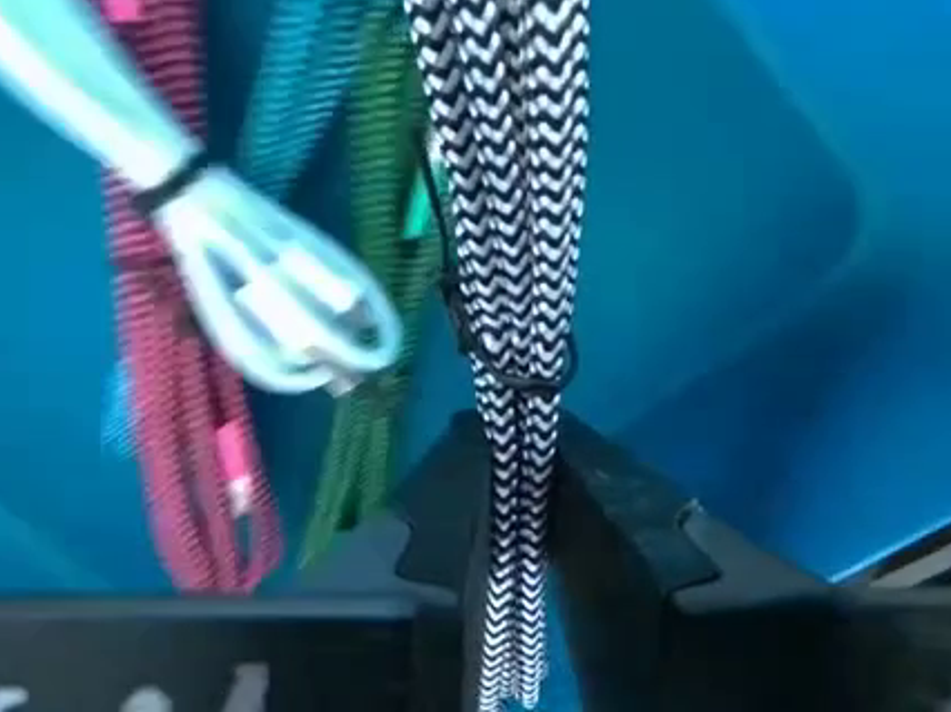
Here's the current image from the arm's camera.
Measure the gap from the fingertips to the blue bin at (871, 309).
Approx. 0.097 m.

